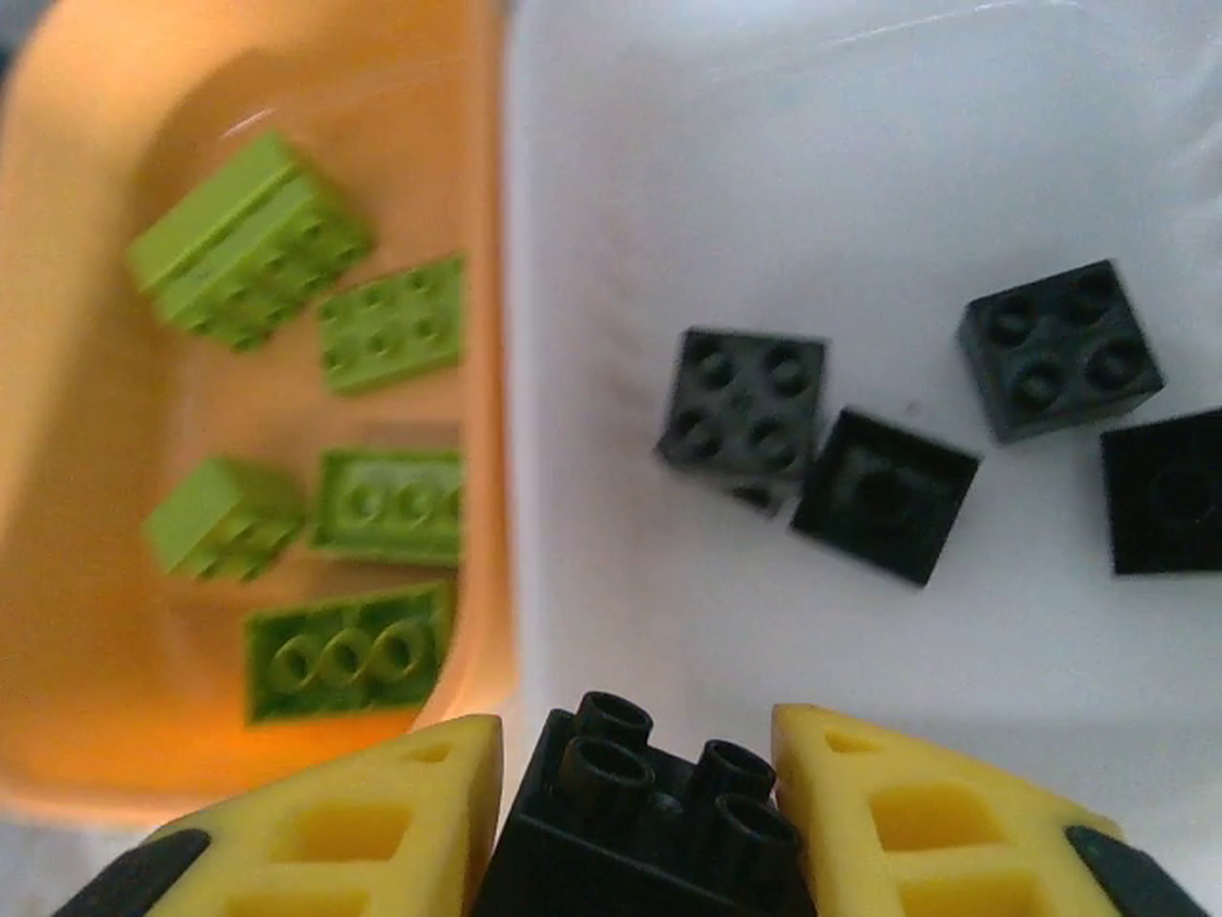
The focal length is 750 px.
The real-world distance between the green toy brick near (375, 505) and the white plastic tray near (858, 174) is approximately 0.165 m.
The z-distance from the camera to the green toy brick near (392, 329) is 0.229 m.
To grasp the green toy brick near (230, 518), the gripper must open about 0.040 m.
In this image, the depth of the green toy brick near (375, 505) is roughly 0.218 m.
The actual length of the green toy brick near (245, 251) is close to 0.067 m.
